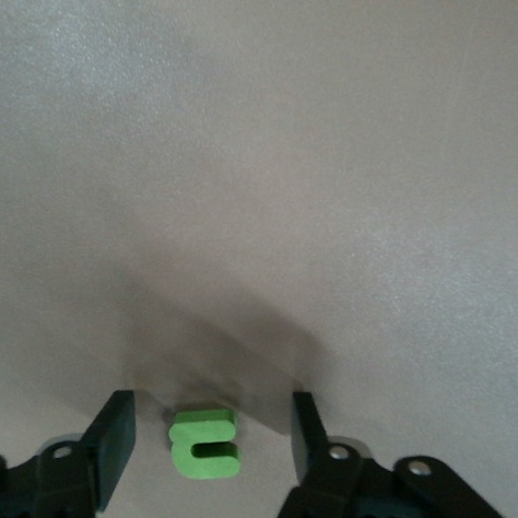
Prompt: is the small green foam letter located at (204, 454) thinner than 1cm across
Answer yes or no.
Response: no

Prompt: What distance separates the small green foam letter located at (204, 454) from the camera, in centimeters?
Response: 15.4cm

